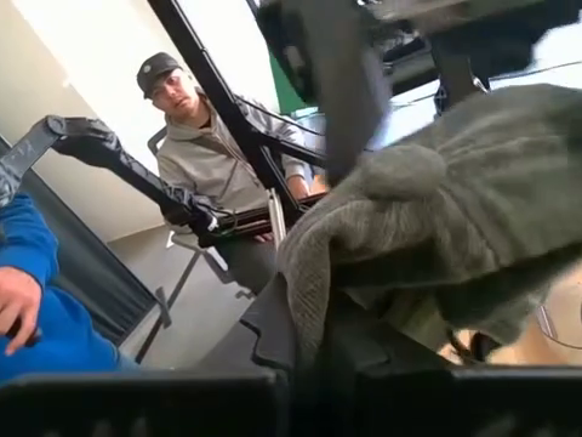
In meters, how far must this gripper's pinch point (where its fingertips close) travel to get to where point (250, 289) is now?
1.429

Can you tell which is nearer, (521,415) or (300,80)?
(521,415)

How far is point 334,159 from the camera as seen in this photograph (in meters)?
0.127

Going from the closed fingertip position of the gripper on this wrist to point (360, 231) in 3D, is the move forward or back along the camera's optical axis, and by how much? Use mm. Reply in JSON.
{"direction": "back", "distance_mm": 24}

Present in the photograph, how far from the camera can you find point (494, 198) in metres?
0.095

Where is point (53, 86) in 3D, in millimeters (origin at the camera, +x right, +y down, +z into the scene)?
(-1566, -869, 2447)

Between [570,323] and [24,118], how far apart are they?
3053 millimetres

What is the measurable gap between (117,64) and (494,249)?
2845 millimetres

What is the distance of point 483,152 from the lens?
0.099 meters

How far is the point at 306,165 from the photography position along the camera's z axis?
87.3 centimetres

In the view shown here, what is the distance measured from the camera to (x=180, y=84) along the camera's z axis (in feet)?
4.051

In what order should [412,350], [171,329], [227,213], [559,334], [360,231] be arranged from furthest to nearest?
[171,329] > [227,213] > [559,334] > [360,231] > [412,350]

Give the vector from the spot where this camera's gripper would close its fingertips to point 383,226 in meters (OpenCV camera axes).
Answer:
(0.018, -0.017, -0.022)

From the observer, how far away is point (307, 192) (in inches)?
34.96

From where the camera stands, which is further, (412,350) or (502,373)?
(412,350)

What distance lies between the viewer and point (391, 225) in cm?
8.8

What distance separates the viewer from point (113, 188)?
330.1cm

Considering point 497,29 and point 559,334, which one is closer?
point 497,29

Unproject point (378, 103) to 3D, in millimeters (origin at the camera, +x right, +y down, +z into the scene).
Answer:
(35, -46, 161)

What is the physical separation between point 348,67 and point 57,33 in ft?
9.370

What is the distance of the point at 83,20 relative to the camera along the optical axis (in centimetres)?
231.8

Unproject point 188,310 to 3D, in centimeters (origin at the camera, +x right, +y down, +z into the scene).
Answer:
(-63.0, 56.1, 234.9)

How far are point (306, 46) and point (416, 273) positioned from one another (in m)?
0.107

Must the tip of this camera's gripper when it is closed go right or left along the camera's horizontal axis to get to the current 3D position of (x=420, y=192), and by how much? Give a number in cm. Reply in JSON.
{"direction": "right", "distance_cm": 2.7}

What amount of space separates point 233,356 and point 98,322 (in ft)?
8.280

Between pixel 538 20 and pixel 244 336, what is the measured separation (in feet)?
0.527

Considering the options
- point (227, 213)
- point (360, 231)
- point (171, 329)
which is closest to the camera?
point (360, 231)
